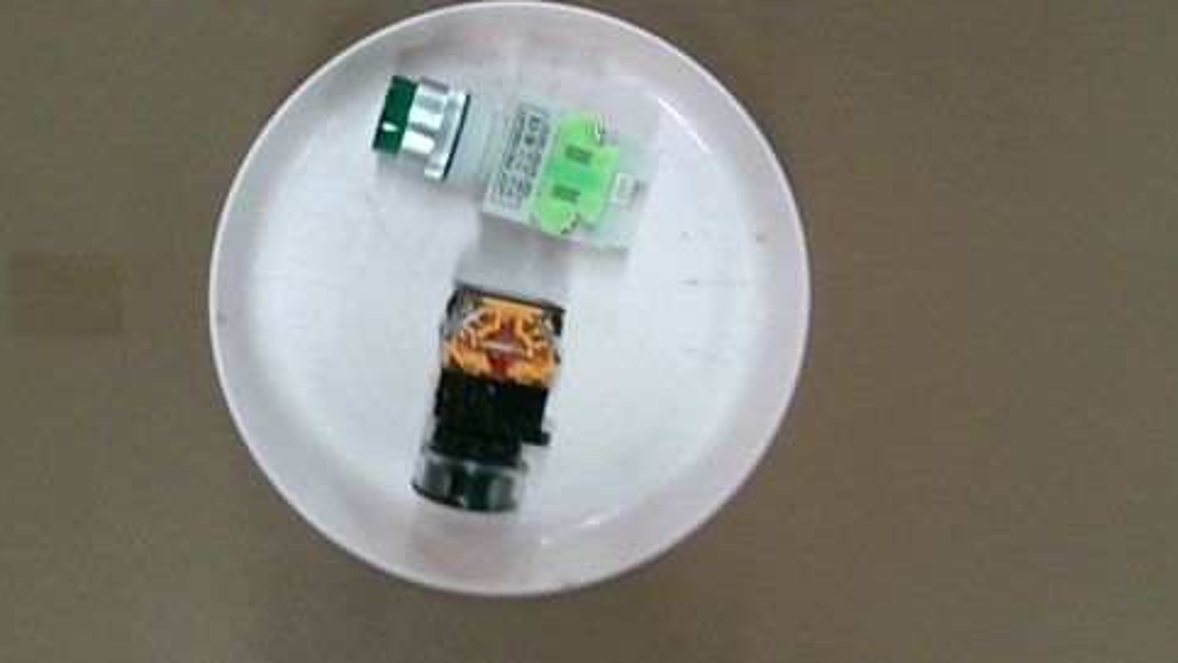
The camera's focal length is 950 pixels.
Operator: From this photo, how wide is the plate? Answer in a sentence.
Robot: For the plate, the width is 18.9 centimetres.
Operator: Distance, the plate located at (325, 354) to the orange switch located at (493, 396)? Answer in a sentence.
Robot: The estimated distance from the orange switch to the plate is 5.6 centimetres.
